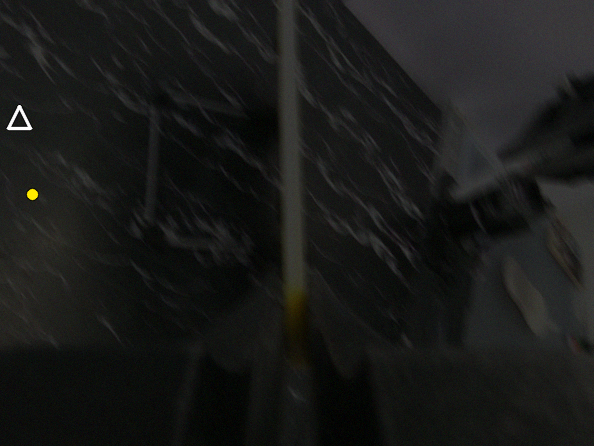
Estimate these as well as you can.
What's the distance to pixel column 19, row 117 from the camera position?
about 31.5 cm

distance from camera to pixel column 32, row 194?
about 30.3 cm

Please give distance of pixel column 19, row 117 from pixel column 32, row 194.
about 6.5 cm

